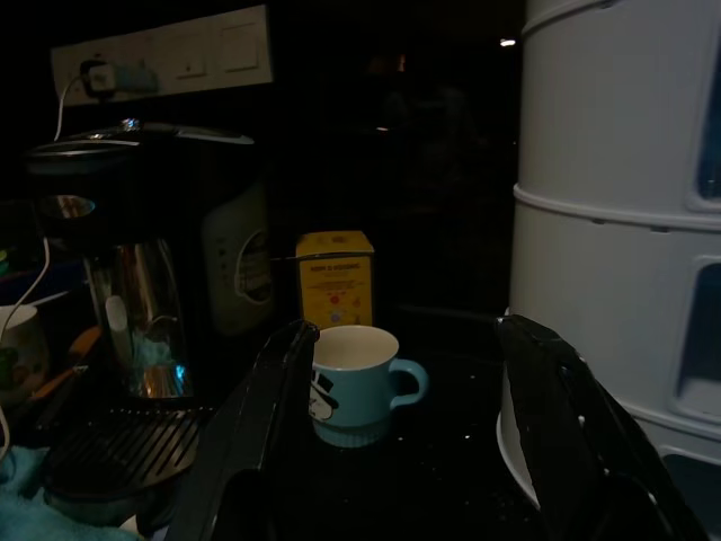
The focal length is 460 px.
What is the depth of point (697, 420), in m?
0.21
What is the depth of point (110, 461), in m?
0.34
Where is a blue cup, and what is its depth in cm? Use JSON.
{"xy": [354, 397], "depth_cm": 36.8}
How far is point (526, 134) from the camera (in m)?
0.26
